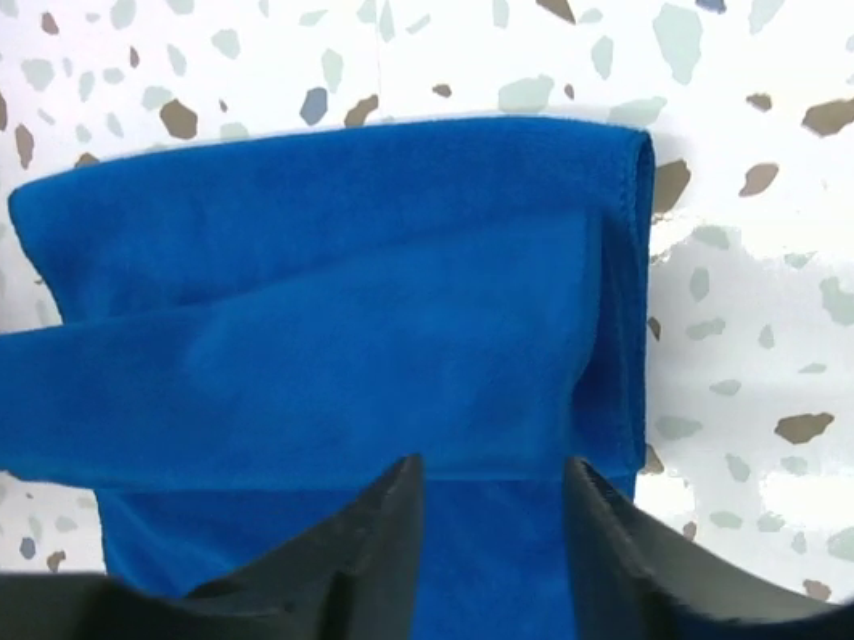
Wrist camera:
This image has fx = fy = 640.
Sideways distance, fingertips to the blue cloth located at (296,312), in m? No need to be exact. Should be 0.08 m to the left.
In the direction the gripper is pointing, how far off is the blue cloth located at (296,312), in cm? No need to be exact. Around 11 cm to go.
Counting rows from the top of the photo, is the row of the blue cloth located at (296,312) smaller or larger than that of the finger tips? The row number is smaller for the blue cloth located at (296,312).
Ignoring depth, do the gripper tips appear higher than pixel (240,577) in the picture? Yes.
